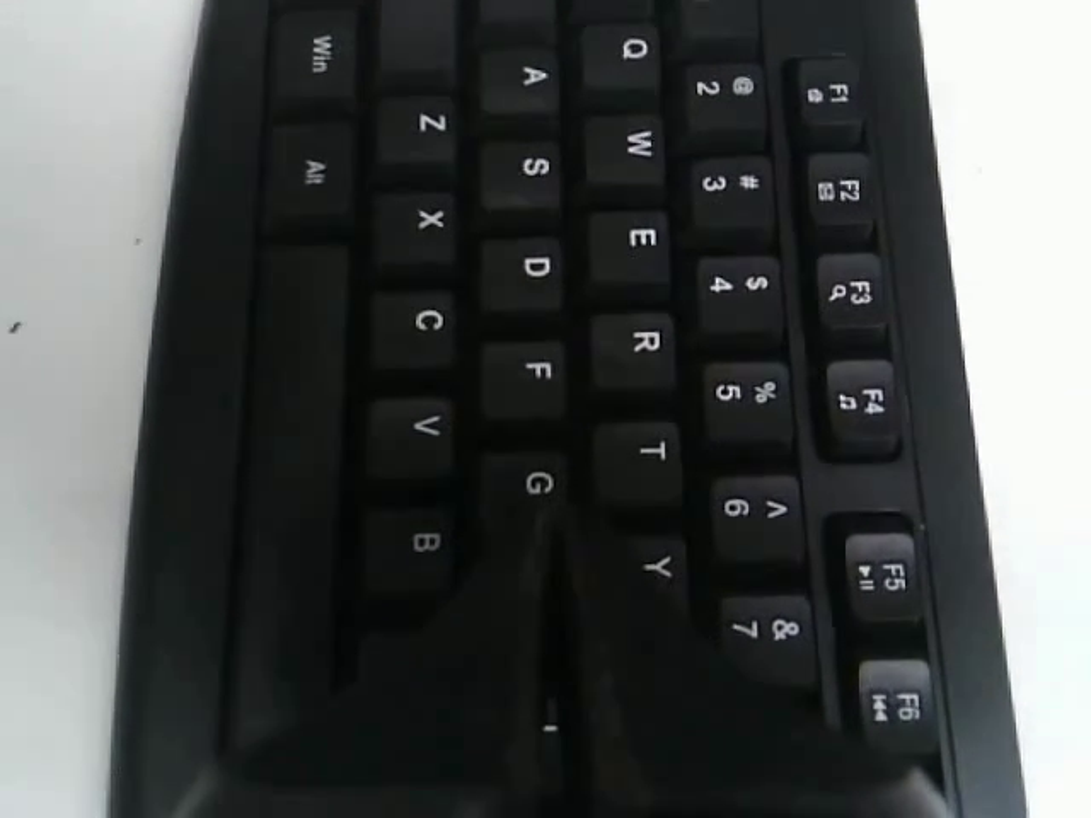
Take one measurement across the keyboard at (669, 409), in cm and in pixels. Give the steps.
Physical span ≈ 14.4 cm
Edge pixels: (145, 409), (967, 409)
Span in pixels = 967 - 145 = 822 px
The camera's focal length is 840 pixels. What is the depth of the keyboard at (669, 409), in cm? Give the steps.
Distance from the camera = focal length * physical span / span in pixels = 840 * 14.4 / 822 = 14.7 cm
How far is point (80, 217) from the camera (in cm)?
17.5
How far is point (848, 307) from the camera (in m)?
0.146
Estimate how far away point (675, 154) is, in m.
0.156
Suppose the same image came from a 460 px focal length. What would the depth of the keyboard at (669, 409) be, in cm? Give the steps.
Distance from the camera = focal length * physical span / span in pixels = 460 * 14.4 / 822 = 8.1 cm
